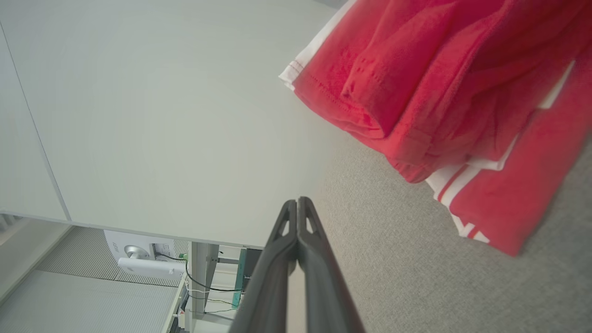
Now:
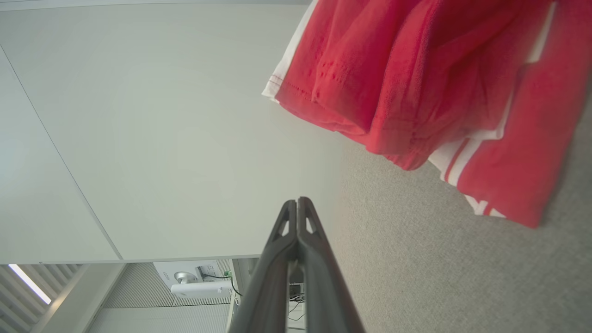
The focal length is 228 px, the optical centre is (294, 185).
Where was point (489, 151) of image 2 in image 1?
[486, 180]
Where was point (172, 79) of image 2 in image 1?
[169, 41]
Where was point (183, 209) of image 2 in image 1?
[151, 180]
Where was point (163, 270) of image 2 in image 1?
[114, 241]
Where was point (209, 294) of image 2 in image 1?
[158, 274]
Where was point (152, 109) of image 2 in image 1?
[141, 67]
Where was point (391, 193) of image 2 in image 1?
[377, 203]
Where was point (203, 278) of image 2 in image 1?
[156, 256]
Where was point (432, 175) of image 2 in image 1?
[422, 193]
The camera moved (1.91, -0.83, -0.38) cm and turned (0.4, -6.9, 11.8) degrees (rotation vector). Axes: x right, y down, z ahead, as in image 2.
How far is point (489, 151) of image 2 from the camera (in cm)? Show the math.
Same point in image 1: (486, 180)
Lens distortion: small
Corrected for the turn = (486, 180) rotated by (-0.4, 6.9, -11.8) degrees = (532, 134)
Disparity in x = 532 - 489 = 43 px
Pixels from centre = 532 - 294 = 238 px
Depth = (focal length · move right - pixels from centre · move ahead) / disparity = (228 · 1.91 - 238 · (-0.38)) / 43 = (435.48 - (-90.44)) / 43 = 525.92 / 43 = 12.2 cm
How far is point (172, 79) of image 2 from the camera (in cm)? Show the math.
Same point in image 1: (169, 41)
Lens distortion: small
Corrected for the turn = (169, 41) rotated by (-0.4, 6.9, -11.8) degrees = (179, 76)
Disparity in x = 179 - 172 = 7 px, too small to triangulate
Depth ≈ 63.9 cm
